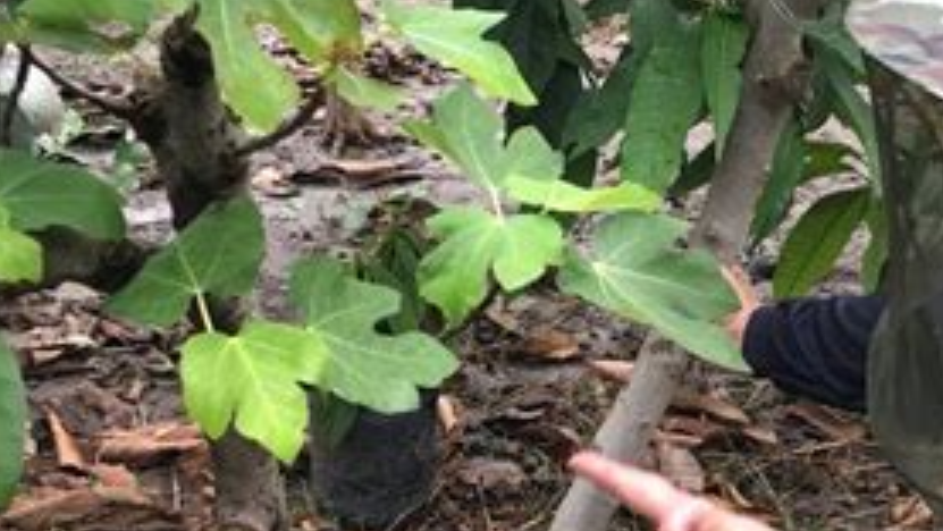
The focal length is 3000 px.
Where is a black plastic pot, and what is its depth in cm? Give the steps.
Pixel: (372, 461)
Opposite edges: (311, 485), (440, 437)
Apparent span = sqrt((440 - 311)^2 + (485 - 437)^2) = 138 px
True span ≈ 12.8 cm
Distance from the camera = focal length * true span / apparent span = 3000 * 12.8 / 138 = 278.3 cm
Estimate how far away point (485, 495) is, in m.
2.893
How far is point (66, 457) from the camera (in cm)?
293.8
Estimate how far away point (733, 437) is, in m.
3.041
